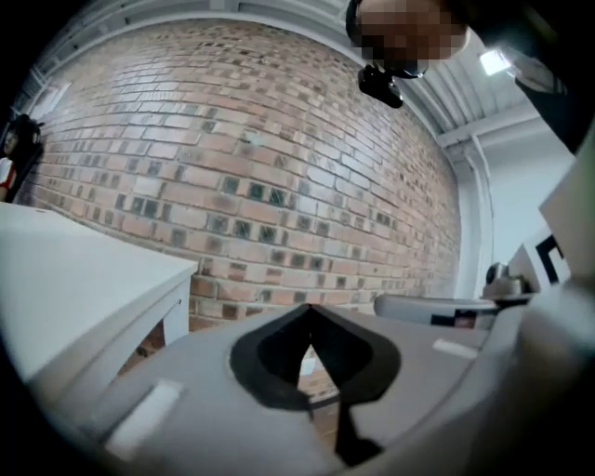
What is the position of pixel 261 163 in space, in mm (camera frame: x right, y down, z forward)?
(-119, -222, 387)

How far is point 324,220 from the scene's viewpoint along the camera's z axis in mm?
463

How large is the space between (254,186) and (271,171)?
73 mm

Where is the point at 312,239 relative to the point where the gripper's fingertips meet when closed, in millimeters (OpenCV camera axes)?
(30, -43, 337)

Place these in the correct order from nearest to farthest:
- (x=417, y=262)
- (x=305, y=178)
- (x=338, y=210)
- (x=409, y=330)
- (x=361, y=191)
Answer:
(x=409, y=330), (x=305, y=178), (x=338, y=210), (x=361, y=191), (x=417, y=262)

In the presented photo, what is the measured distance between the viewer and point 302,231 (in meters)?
0.434

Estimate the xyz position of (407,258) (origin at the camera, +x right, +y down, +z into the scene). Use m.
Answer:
(0.585, 0.125, 0.655)

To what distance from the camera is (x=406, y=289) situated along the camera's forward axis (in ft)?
2.165

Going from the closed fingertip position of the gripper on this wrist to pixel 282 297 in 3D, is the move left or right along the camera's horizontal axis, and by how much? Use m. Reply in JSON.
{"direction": "left", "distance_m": 0.066}

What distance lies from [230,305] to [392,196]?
80.6 cm

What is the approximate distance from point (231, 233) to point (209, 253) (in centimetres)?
8.1

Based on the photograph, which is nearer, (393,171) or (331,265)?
(331,265)

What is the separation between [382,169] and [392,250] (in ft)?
1.295

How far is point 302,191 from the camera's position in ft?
1.428

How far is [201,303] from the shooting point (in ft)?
1.051

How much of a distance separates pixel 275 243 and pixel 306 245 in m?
0.098

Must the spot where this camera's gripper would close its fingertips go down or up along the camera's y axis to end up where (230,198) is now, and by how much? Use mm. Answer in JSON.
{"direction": "up", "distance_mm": 158}

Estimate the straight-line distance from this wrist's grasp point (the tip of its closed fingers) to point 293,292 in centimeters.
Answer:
33.5

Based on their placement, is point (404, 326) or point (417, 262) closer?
point (404, 326)

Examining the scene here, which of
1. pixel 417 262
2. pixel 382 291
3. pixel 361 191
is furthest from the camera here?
pixel 417 262

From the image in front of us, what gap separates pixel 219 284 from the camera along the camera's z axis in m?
0.343

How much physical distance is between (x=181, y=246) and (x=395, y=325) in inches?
17.60

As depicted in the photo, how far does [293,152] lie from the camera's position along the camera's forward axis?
42.3 centimetres

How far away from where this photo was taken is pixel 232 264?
0.359 metres

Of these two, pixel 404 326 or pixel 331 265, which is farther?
pixel 331 265

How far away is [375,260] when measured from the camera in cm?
55.2

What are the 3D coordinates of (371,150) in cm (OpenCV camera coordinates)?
(33.3, -40.9, 56.1)
